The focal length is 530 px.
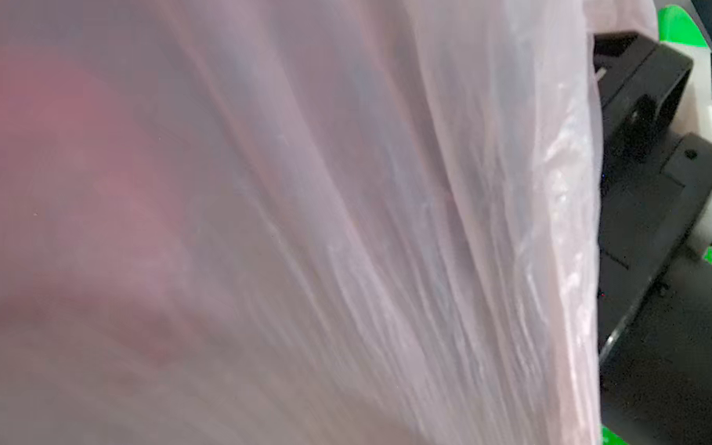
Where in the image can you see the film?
(244,227)

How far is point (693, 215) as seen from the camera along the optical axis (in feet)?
0.361

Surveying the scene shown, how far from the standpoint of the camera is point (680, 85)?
4.64 inches

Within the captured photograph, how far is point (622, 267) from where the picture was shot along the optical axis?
0.362 feet

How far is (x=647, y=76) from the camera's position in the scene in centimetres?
11.5
